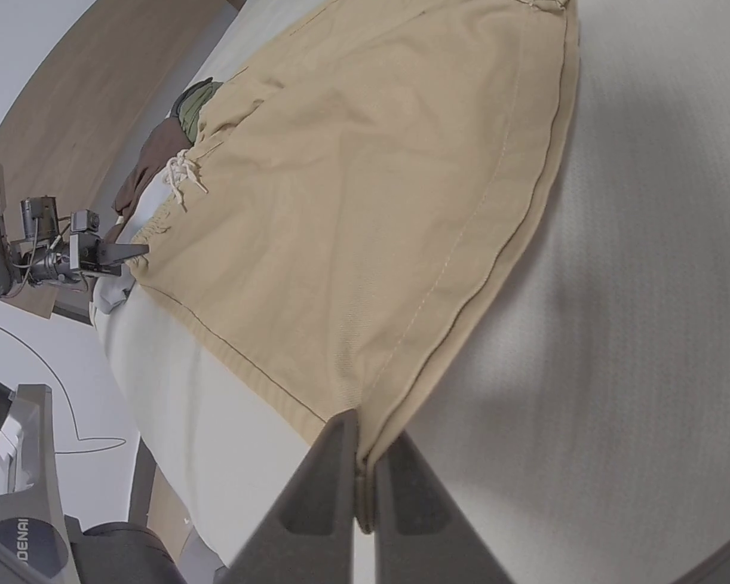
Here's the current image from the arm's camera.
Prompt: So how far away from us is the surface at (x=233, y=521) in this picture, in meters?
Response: 0.170m

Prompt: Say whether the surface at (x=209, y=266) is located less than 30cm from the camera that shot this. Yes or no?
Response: yes

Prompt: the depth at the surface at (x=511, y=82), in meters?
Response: 0.107m

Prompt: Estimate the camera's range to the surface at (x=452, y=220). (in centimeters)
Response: 11.7cm

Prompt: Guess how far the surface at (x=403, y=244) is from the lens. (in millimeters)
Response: 128mm

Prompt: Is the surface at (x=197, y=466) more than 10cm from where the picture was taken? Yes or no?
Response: yes

